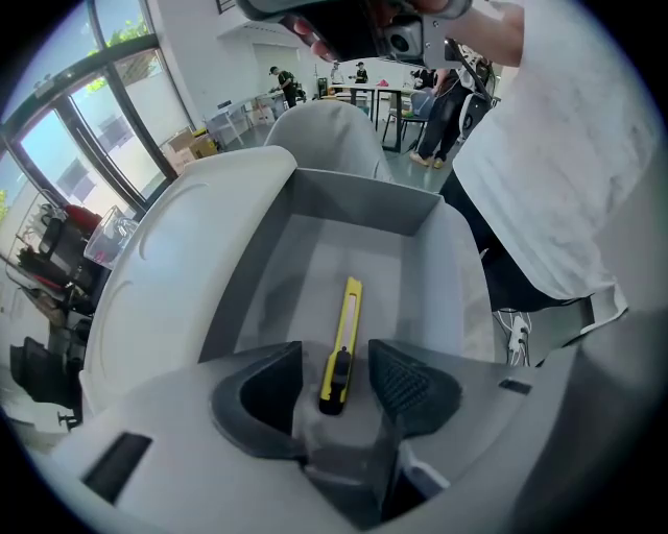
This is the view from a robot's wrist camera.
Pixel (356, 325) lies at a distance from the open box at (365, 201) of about 104 millimetres.
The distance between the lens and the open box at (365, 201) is 130 millimetres.
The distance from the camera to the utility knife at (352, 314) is 111 millimetres.
